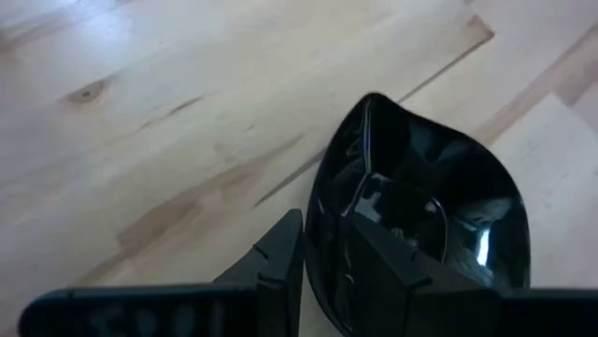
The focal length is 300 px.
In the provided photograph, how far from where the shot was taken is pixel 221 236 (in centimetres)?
12.1

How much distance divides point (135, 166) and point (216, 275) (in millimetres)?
56

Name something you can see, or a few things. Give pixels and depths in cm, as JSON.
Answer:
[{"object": "glossy black leaf-shaped mini plate", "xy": [420, 211], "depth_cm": 11.9}]

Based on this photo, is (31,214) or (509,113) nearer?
(31,214)

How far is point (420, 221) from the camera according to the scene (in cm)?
11.8

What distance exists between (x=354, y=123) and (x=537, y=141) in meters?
0.11

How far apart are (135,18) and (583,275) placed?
0.24 metres

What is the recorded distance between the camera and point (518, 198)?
115mm

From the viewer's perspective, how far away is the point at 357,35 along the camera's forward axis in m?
0.16

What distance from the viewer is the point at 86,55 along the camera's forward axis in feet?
0.45

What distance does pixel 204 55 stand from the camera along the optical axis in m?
0.14

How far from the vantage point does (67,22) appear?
0.14 m

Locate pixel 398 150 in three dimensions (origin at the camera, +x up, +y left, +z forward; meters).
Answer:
(0.008, -0.038, 0.120)

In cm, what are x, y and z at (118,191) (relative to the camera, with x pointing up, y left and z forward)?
(-0.8, 7.4, 12.1)

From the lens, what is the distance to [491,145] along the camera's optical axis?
0.15 m

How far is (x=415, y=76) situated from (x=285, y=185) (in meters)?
0.09

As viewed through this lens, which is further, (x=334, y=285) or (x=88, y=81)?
(x=88, y=81)

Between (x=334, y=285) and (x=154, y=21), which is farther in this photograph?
(x=154, y=21)
